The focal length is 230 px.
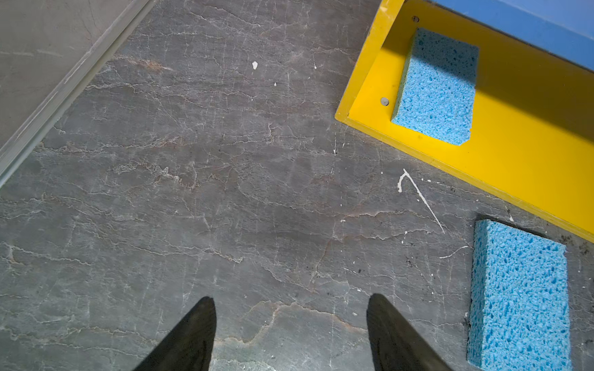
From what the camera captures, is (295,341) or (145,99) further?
(145,99)

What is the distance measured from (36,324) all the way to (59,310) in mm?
17

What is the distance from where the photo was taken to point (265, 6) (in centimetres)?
29.2

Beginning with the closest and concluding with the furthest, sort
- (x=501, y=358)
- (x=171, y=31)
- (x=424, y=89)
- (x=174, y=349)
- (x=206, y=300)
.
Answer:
(x=174, y=349) → (x=206, y=300) → (x=501, y=358) → (x=424, y=89) → (x=171, y=31)

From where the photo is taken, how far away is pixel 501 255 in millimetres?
214

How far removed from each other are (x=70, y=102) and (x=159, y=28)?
126 millimetres

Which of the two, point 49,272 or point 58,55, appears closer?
point 49,272

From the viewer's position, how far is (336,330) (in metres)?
0.199

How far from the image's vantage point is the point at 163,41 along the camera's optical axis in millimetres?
265

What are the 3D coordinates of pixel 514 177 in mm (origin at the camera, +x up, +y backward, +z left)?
(8, -240, -224)

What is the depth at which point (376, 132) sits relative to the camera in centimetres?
24.4

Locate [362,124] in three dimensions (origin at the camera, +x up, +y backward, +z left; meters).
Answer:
(0.061, -0.243, -0.069)

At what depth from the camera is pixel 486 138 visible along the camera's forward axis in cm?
25.0

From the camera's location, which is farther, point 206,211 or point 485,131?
point 485,131

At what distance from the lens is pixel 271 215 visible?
22.1cm

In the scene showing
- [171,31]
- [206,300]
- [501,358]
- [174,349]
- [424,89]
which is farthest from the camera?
[171,31]

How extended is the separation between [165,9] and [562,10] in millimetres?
360

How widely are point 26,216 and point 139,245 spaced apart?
0.106 m

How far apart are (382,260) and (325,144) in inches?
4.79

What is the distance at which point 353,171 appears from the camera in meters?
0.240

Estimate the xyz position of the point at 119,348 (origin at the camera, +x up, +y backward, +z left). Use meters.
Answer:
(-0.122, -0.182, 0.142)

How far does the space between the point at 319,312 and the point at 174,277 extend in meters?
0.130

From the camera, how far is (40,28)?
25.4cm
